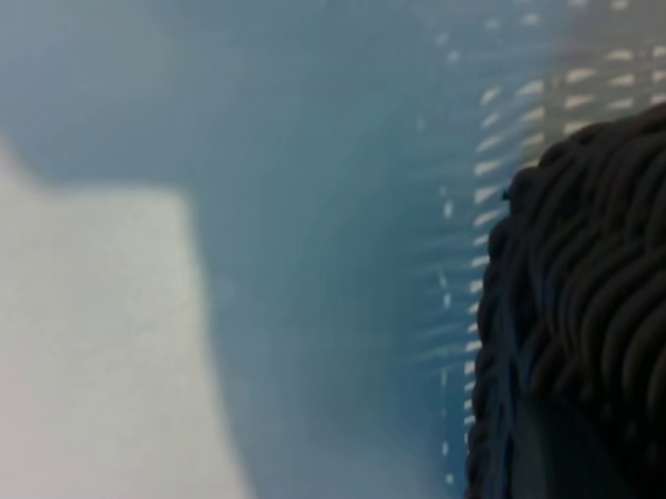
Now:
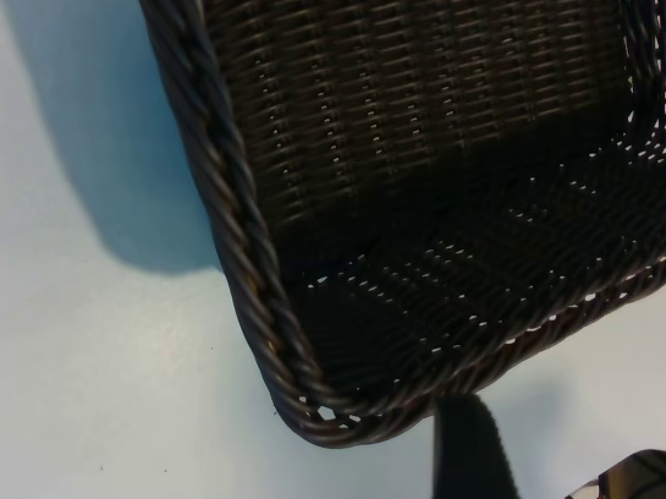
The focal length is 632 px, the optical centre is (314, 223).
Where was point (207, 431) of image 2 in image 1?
out of view
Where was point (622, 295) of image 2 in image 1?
out of view
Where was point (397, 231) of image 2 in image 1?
out of view
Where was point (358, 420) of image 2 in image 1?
out of view
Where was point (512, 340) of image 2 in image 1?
out of view
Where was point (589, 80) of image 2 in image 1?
out of view
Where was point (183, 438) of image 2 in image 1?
out of view
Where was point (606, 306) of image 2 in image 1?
out of view
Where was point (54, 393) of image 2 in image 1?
out of view
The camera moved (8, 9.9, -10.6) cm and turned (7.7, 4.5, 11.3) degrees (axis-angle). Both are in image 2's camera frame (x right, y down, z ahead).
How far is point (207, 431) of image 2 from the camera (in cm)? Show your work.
Match in image 1: out of view, so can't triangulate
Depth ≈ 26.1 cm
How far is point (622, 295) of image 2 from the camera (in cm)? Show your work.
Match in image 1: out of view, so can't triangulate
Depth ≈ 22.7 cm
